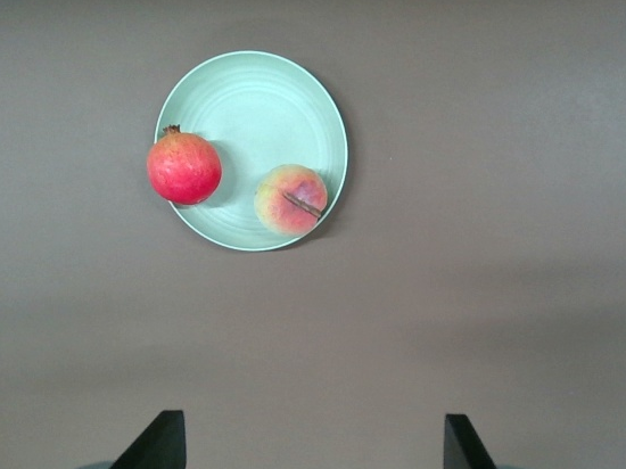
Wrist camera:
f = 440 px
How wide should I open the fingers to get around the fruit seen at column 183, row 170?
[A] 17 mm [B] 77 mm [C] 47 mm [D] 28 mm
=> [B] 77 mm
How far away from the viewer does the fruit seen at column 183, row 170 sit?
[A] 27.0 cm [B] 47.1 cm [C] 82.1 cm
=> [B] 47.1 cm
